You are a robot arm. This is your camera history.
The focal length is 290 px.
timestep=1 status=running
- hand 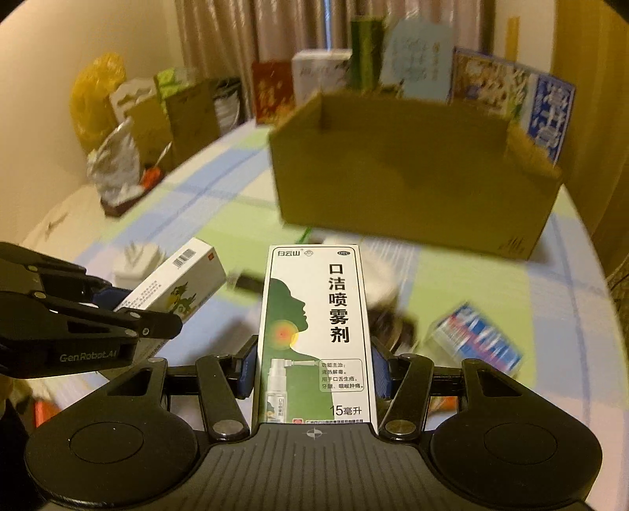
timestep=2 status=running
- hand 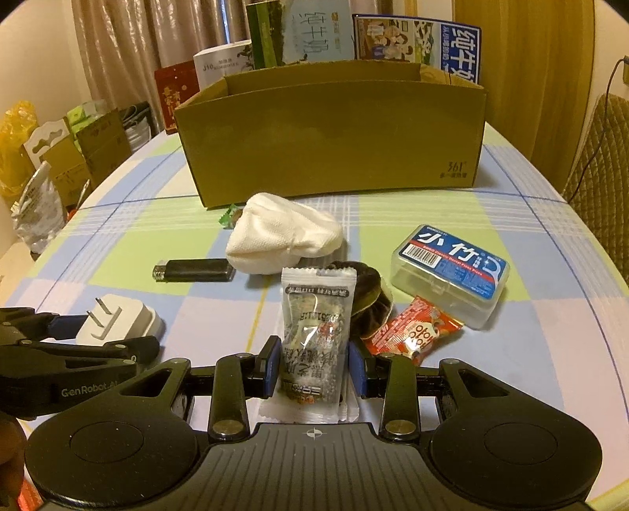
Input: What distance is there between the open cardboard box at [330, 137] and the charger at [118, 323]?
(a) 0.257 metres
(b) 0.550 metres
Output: a
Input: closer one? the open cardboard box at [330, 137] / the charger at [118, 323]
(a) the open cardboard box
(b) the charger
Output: b
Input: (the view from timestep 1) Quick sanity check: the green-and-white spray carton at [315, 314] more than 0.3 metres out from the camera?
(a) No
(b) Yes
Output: a
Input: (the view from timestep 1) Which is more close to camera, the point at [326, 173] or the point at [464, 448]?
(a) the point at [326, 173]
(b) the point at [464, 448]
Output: b
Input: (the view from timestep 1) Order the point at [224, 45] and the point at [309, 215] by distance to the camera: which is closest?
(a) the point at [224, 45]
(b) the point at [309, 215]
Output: b
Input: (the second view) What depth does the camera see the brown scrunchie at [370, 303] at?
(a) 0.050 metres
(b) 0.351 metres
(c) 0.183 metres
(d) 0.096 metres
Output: c
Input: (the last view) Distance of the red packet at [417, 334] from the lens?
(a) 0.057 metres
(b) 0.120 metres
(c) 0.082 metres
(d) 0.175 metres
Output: d
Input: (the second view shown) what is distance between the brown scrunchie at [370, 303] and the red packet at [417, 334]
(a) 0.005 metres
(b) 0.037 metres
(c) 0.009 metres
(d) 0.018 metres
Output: b
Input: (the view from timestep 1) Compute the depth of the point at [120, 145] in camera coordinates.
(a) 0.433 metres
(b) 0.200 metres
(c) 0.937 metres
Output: c
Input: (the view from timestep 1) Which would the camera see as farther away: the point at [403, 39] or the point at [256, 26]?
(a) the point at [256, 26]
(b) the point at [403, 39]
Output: a
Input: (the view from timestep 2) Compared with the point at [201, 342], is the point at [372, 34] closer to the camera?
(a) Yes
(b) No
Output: b
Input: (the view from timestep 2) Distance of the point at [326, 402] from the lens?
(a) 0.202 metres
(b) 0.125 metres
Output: b
